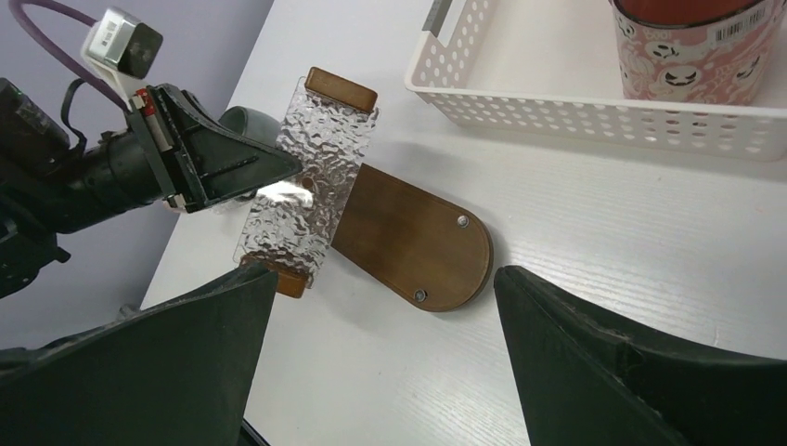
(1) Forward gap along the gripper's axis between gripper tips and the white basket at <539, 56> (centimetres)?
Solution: 30.1 cm
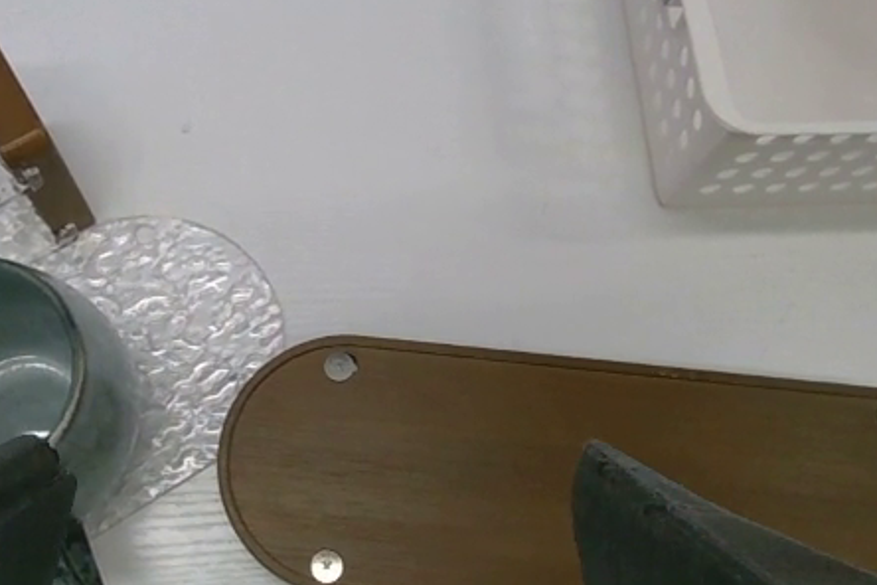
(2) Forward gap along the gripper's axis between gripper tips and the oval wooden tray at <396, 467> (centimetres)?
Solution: 9.3 cm
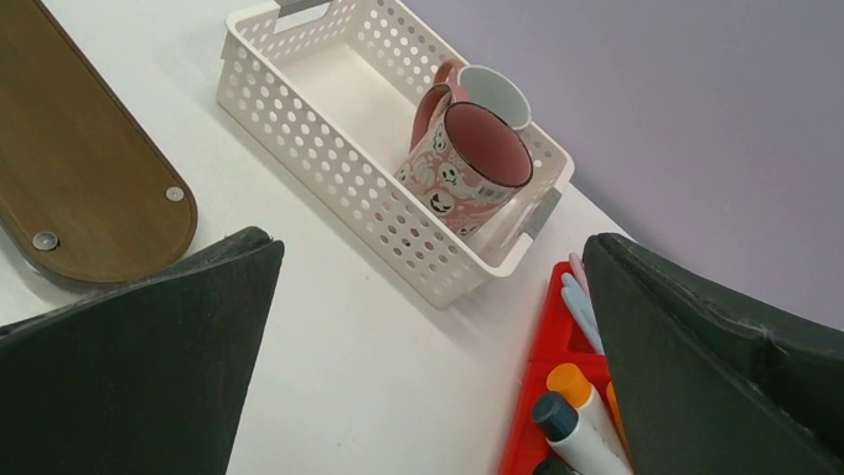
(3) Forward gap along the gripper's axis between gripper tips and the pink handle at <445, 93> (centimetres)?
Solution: 27.5 cm
